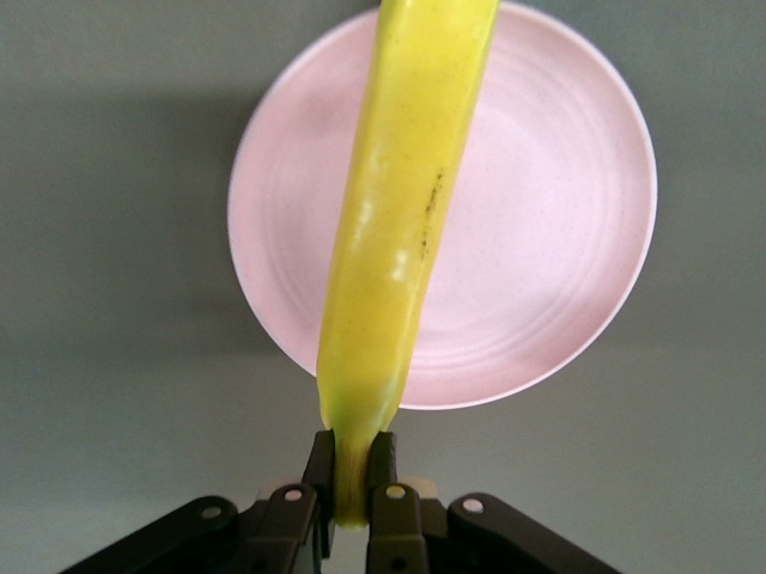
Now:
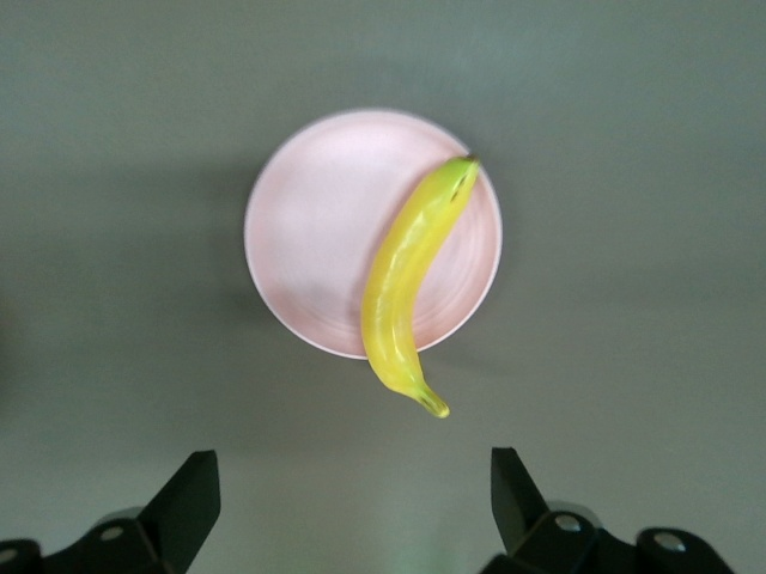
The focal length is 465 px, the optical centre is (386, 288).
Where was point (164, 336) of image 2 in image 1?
[105, 359]
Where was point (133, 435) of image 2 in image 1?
[68, 487]
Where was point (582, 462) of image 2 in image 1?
[682, 532]
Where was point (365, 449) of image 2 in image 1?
hidden
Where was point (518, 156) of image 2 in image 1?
[685, 100]
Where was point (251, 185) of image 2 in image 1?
[238, 132]
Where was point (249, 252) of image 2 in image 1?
[233, 245]
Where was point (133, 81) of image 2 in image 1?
out of view
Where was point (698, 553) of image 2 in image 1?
on the gripper
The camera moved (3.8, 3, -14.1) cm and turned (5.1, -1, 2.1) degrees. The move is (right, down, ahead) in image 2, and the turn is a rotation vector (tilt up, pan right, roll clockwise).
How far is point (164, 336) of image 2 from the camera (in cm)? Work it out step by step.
Same point in image 1: (105, 359)
Lens distortion: small
Corrected for the turn = (105, 359) rotated by (-5.1, 1, -2.1) degrees = (114, 411)
Parallax in y = 411 - 336 = 75 px
Pixels from centre = 411 - 288 = 123 px
Depth = (focal length * move down - pixels from centre * move ahead) / parallax = (465 * 3 - 123 * (-14.1)) / 75 = (1395 - (-1734.3)) / 75 = 3129.3 / 75 = 41.7 cm
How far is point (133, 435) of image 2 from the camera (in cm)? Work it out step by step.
Same point in image 1: (68, 487)
Lens distortion: small
Corrected for the turn = (68, 487) rotated by (-5.1, 1, -2.1) degrees = (74, 547)
Parallax in y = 547 - 435 = 112 px
Pixels from centre = 547 - 288 = 259 px
Depth = (focal length * move down - pixels from centre * move ahead) / parallax = (465 * 3 - 259 * (-14.1)) / 112 = (1395 - (-3651.9)) / 112 = 5046.9 / 112 = 45.1 cm
